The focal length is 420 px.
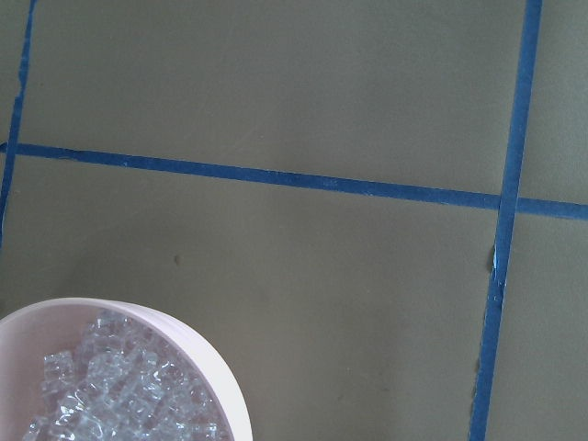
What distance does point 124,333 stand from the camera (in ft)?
0.955

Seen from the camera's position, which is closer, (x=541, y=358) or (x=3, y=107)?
(x=541, y=358)

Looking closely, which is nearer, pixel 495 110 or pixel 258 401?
pixel 495 110

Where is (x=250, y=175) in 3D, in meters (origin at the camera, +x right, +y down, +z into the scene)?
(-0.034, -0.033, 0.325)

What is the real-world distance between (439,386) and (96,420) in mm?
234

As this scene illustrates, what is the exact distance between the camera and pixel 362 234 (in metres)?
0.306

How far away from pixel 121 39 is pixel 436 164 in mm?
273

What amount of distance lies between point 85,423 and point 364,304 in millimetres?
207

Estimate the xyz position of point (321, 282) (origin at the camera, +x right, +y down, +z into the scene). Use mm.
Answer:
(19, 46, 311)

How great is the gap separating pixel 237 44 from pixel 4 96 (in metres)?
0.219

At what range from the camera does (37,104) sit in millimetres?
367

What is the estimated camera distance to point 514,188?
287 mm

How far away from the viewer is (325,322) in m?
0.309

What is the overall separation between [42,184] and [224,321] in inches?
7.82

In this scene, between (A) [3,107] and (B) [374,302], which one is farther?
(A) [3,107]

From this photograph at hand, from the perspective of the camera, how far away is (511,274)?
285 mm

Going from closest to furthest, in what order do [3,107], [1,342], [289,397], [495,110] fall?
[1,342] < [495,110] < [289,397] < [3,107]

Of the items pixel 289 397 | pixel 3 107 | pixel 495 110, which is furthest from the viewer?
pixel 3 107

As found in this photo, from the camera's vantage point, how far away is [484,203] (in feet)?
0.951

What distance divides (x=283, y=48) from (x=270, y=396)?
0.859 ft

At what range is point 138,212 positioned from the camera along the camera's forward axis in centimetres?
34.3

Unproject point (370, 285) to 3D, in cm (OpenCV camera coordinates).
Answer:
(5.4, 4.7, 30.3)

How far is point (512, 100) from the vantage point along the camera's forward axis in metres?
0.289
